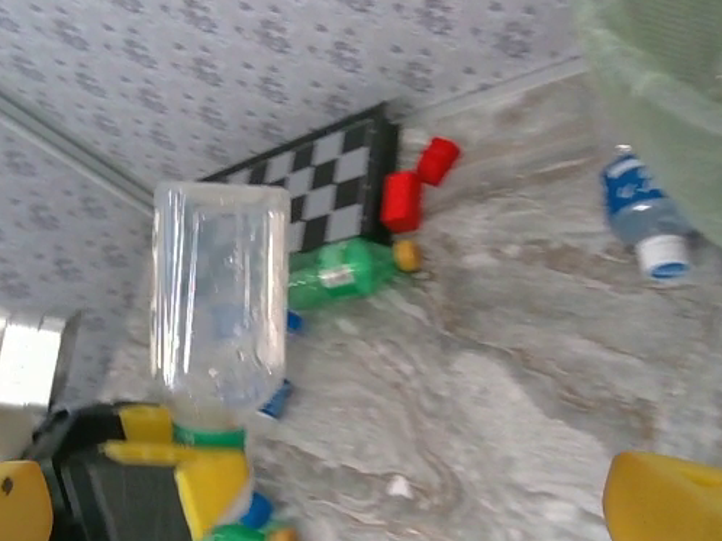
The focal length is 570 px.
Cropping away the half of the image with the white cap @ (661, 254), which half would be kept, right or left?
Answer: left
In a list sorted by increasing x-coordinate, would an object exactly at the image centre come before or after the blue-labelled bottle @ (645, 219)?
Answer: before
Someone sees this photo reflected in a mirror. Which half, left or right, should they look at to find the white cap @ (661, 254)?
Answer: left
